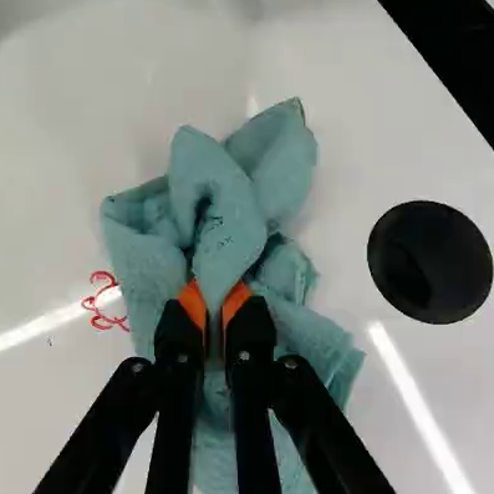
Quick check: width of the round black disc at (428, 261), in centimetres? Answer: 9.1 centimetres
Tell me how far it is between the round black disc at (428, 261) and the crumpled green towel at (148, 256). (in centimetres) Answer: 19.9 centimetres
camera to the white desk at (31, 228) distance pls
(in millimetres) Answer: 232 millimetres
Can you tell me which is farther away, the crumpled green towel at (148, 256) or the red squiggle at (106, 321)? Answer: the red squiggle
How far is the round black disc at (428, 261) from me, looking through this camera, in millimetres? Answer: 215 millimetres
